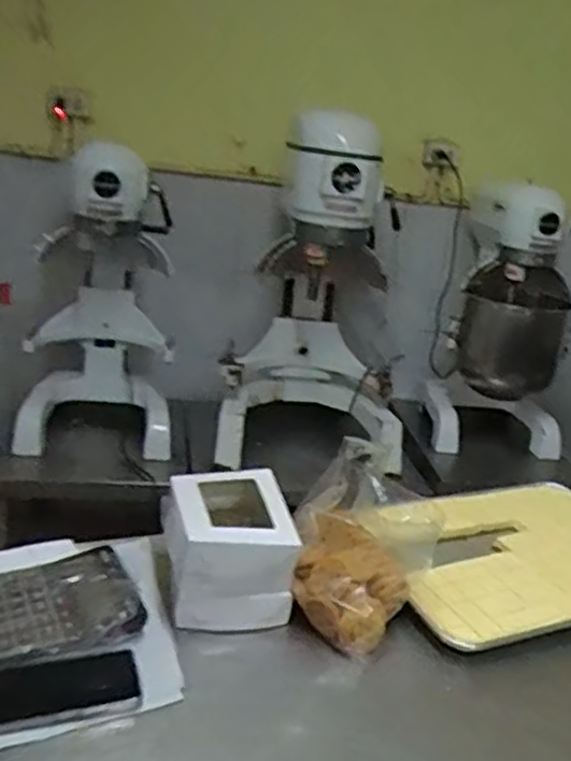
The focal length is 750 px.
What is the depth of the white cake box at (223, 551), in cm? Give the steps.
Endpoints: (231, 470), (231, 632)
True size ~ 20.0 cm
Apparent size = 632 - 470 = 162 px
Distance from the camera = focal length * true size / apparent size = 750 * 20.0 / 162 = 92.6 cm
